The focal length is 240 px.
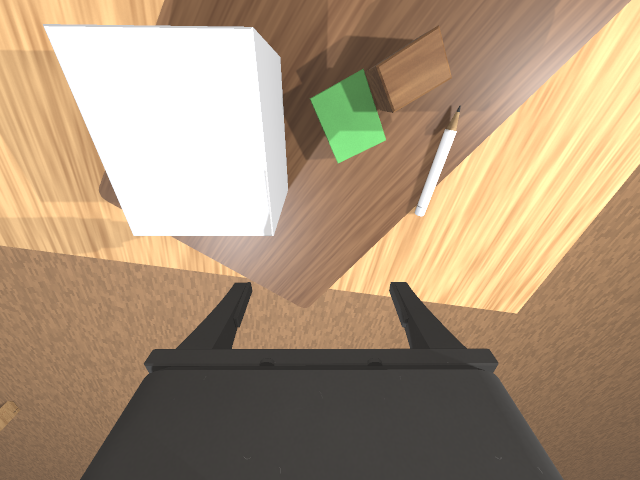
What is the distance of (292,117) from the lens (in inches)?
7.42

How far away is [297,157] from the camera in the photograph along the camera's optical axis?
0.20m

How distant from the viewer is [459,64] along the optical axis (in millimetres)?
173

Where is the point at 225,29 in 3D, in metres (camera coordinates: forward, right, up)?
(0.096, -0.037, 0.083)

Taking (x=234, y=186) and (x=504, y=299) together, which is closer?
(x=234, y=186)

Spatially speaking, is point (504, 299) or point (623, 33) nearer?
point (623, 33)

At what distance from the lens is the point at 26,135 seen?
193 millimetres

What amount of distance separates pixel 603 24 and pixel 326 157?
7.95 inches

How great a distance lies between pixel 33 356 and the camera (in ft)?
5.05

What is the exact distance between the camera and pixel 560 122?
193 mm

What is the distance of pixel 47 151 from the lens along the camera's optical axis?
0.20 meters

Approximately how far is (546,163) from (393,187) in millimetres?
130

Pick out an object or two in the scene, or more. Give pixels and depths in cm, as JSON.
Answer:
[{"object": "box", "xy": [182, 123], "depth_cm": 11.3}, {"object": "pen", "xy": [437, 164], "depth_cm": 20.0}, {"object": "block", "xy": [349, 116], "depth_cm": 17.0}]

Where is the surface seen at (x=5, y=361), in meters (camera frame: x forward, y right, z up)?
(1.562, -2.009, -0.776)

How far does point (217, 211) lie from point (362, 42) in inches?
5.87

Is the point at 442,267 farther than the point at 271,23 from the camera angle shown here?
Yes

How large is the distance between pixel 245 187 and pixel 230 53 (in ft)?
0.18

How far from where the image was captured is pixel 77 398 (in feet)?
5.87
